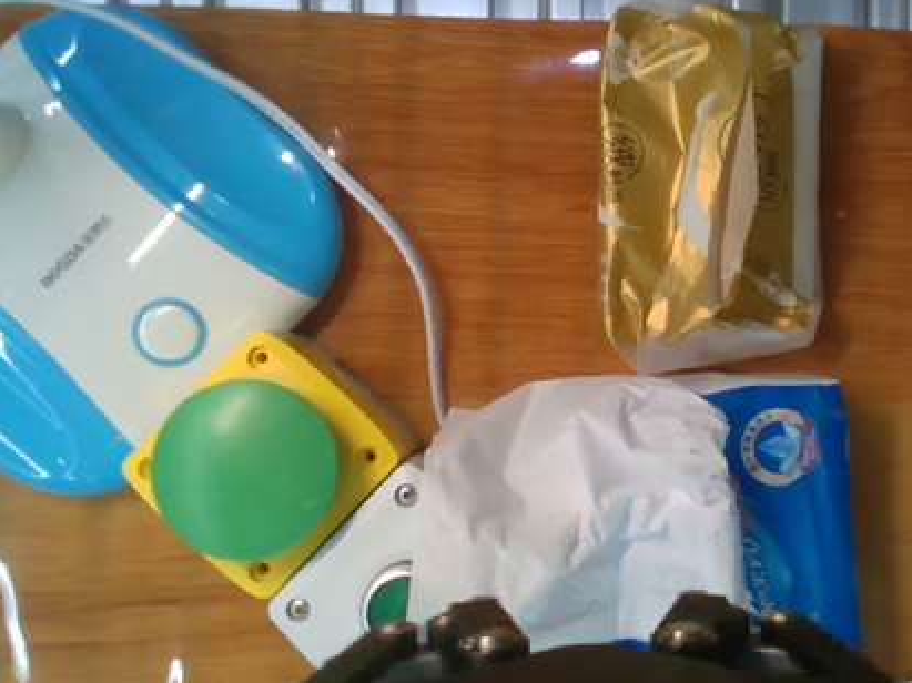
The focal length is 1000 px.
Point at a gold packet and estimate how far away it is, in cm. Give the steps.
Location: (713, 74)
Endpoints: (710, 5), (710, 364)
Span in pixels = 364 - 5 = 359 px
True span ≈ 14.2 cm
Depth = focal length · true span / span in pixels = 1000 · 14.2 / 359 = 39.6 cm
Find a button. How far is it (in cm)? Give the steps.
Location: (169, 329)
Endpoints: (134, 332), (205, 332)
Span in pixels = 205 - 134 = 71 px
True span ≈ 2.6 cm
Depth = focal length · true span / span in pixels = 1000 · 2.6 / 71 = 36.6 cm
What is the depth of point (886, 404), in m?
0.438
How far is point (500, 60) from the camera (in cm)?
43.2
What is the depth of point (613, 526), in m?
0.369
